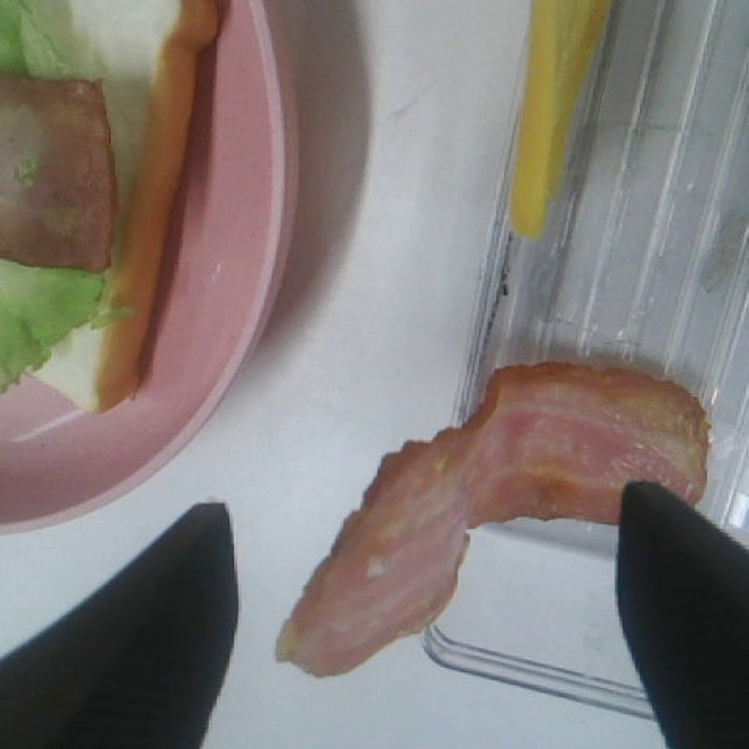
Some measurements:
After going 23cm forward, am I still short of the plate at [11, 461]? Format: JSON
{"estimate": false}
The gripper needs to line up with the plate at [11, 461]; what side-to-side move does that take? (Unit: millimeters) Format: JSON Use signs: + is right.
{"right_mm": -113}
